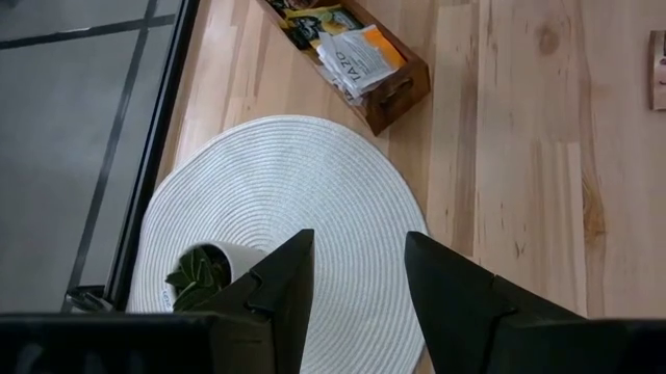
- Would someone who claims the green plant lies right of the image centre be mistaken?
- yes
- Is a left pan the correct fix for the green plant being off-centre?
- yes
